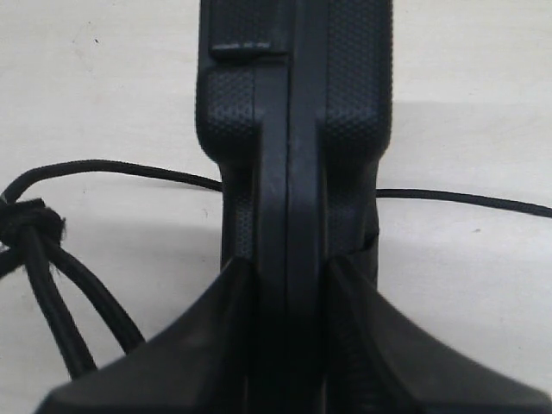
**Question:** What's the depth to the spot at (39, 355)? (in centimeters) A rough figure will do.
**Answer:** roughly 36 centimeters

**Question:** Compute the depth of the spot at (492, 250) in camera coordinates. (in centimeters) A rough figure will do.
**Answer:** roughly 31 centimeters

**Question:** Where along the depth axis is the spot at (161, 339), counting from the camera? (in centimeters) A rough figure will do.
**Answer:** roughly 7 centimeters

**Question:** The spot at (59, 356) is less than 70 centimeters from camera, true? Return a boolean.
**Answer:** true

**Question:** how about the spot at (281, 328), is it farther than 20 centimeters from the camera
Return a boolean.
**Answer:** false

